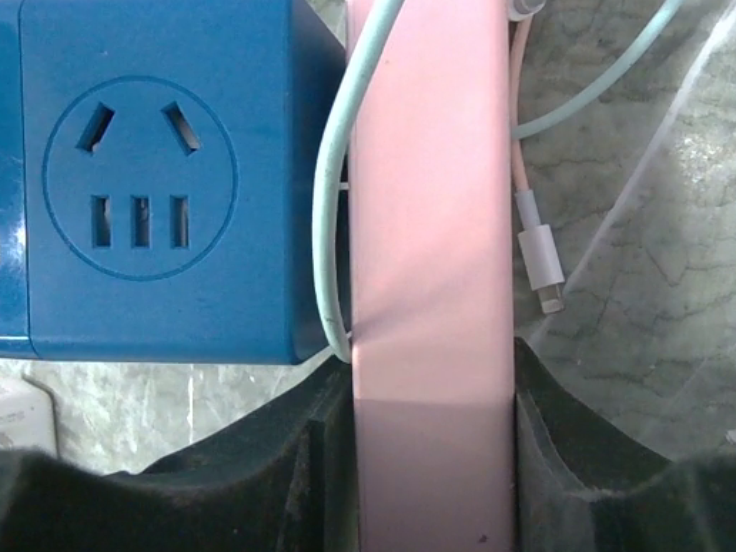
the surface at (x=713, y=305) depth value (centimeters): 11.9
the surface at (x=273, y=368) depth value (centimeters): 23.4
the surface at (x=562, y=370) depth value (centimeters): 14.7
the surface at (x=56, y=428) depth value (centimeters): 40.4
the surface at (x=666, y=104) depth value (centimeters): 12.1
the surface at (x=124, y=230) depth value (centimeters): 10.4
